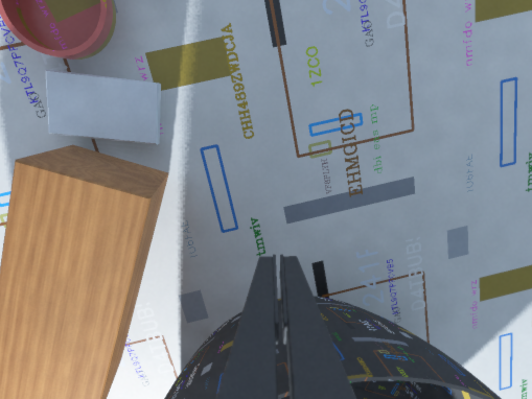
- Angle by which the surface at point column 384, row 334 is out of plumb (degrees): 9
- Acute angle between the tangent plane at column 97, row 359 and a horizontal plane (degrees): 0
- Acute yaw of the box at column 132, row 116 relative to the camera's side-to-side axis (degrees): 7
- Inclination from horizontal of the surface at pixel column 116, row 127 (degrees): 0
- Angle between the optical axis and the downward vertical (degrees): 15
